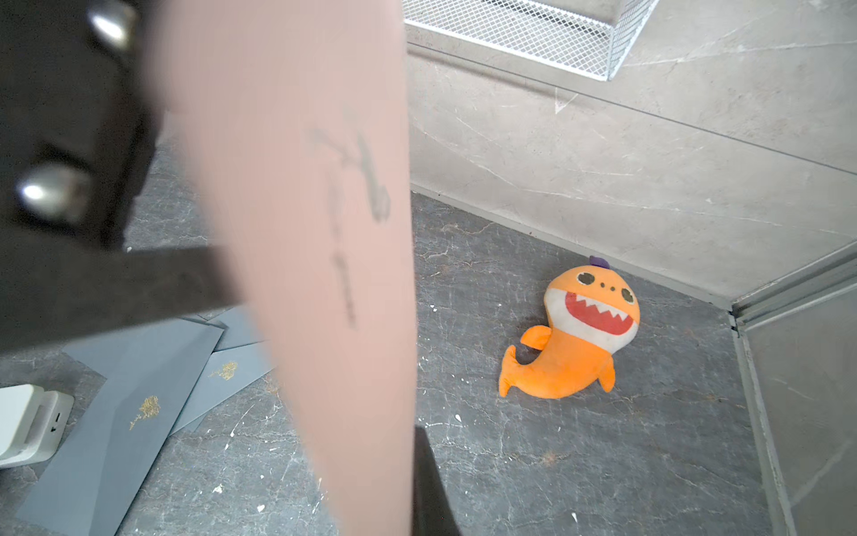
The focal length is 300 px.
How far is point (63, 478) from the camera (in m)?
0.326
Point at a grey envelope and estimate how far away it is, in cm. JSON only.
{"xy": [85, 490], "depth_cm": 32.3}
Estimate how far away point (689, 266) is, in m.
0.540
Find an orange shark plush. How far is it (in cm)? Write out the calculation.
Pixel: (590, 300)
Edges: (541, 397), (620, 276)
Apparent span = √((620 − 541)² + (397 − 276)²) = 145 px
Actual span ≈ 19.3 cm
Depth = focal length × actual span / apparent span = 300 × 19.3 / 145 = 39.9 cm
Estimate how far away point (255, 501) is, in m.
0.333
